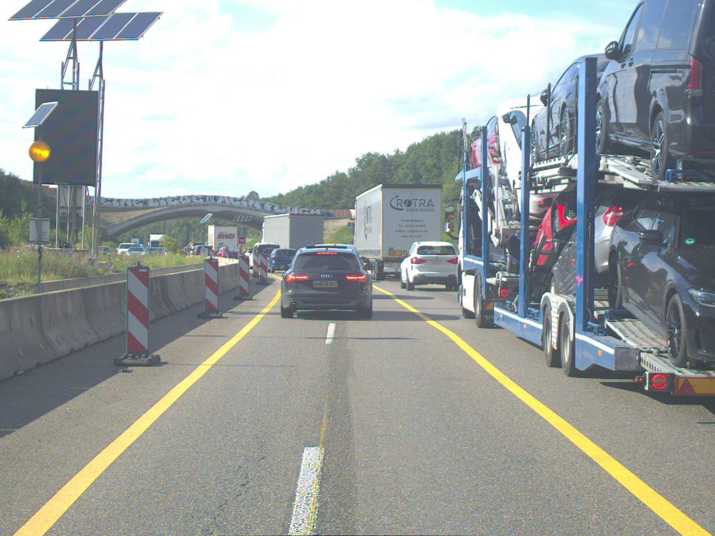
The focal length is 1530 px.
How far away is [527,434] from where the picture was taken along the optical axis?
12337mm

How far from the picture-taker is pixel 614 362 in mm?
15000

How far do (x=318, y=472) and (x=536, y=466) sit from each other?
1.53 meters

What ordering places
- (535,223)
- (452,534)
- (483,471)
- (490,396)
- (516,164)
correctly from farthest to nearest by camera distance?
1. (516,164)
2. (535,223)
3. (490,396)
4. (483,471)
5. (452,534)

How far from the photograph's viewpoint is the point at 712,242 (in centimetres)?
1396

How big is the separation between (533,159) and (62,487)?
16795 mm

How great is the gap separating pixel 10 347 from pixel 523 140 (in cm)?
1180

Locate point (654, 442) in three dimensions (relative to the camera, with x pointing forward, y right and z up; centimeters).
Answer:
(1233, 239, -139)

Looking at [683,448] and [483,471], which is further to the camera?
[683,448]

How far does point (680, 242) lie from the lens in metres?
14.0

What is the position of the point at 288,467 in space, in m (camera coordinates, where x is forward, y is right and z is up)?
(10.43, -0.47, -1.35)

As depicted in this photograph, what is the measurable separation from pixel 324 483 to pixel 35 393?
6221 mm

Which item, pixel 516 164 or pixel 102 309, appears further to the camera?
pixel 516 164

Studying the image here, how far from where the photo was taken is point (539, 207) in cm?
2093

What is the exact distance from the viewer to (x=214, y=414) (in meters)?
13.5

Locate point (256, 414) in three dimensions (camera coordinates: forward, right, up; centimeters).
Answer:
(1344, -89, -128)

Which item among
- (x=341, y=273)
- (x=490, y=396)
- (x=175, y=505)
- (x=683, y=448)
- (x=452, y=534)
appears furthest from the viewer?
(x=341, y=273)

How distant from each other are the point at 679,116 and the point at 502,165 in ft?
39.1

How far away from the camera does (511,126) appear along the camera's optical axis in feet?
90.1

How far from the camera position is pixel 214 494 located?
9.23 m

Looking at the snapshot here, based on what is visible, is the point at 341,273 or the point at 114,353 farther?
the point at 341,273

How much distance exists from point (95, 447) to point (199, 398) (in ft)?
11.7

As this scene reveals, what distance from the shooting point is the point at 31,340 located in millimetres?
17726
